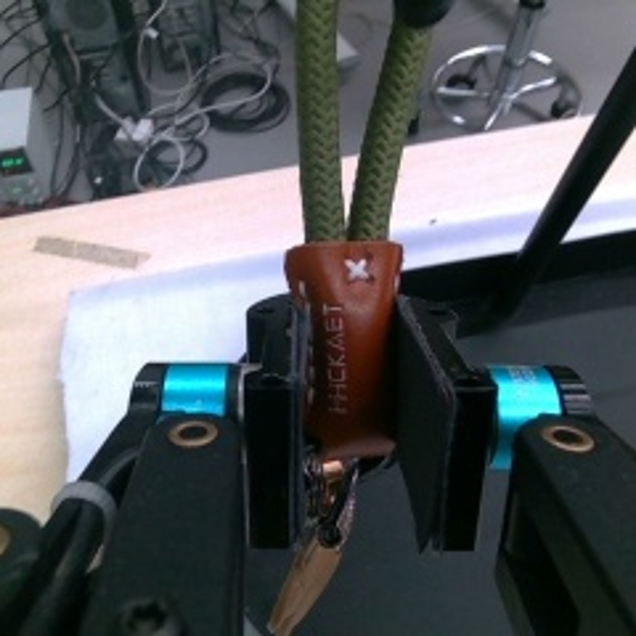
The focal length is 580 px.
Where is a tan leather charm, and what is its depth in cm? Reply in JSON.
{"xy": [343, 274], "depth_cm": 8.7}
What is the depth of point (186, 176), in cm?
137.1
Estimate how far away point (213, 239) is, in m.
0.33
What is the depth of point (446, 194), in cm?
34.7
